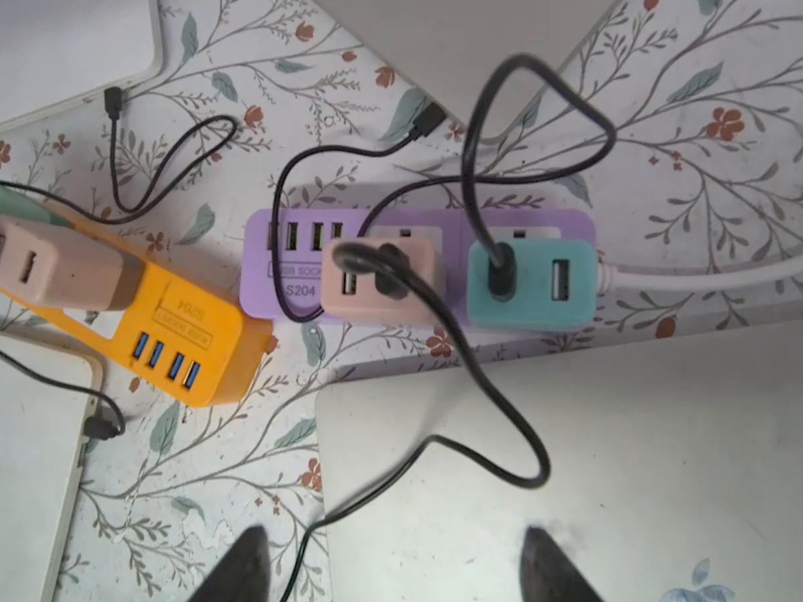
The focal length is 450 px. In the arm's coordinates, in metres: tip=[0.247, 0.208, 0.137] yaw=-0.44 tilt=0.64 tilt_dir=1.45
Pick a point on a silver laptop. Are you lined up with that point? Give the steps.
Silver laptop: at (728, 463)
Spot straight below the gripper: (452, 459)
Error right in the image ≈ 0.112 m
Error up in the image ≈ 0.003 m
Image right, in the arm's axes = (cos(yaw), sin(yaw)) = (cos(-0.44), sin(-0.44)) = (0.905, -0.426)
Image up, in the arm's axes = (-sin(yaw), cos(yaw)) = (0.426, 0.905)
Move = error right · image right + error up · image up = 0.112 · (0.905, -0.426) + 0.003 · (0.426, 0.905) = (0.103, -0.045) m
Goal = tip + move = (0.247, 0.208) + (0.103, -0.045) = (0.350, 0.163) m
Length of the move = √(0.103² + (-0.045)²) = 0.112 m
Lined up (within 0.02 m)? 0.112 ≥ 0.02, so no
